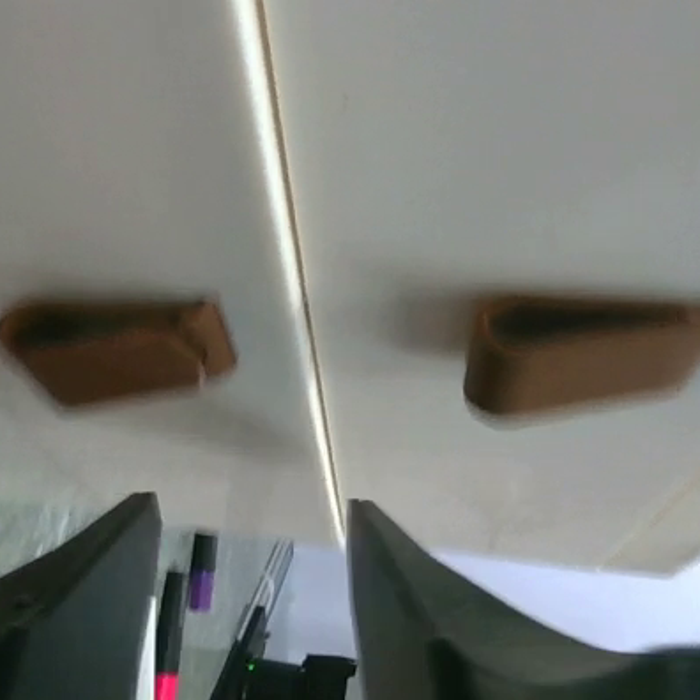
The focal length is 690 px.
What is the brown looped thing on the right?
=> It looks like a brown pull handle attached to a pale panel.
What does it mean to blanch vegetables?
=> Boil briefly, then cool in ice water.
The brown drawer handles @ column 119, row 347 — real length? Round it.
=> Around 4 cm, longest side.
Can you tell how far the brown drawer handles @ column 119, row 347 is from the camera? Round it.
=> It's 12 cm away.
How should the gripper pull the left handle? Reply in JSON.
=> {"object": "left brown handle", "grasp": "close the fingers on the strap or hook a finger into its loop", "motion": "pull gently straight out from the panel", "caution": "avoid twisting the handle or hitting the panel"}
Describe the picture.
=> A gripper's dark fingers are in front of two pale panels with brown handles and a bright gap between them, with some markers or pen-like items and dark equipment below.
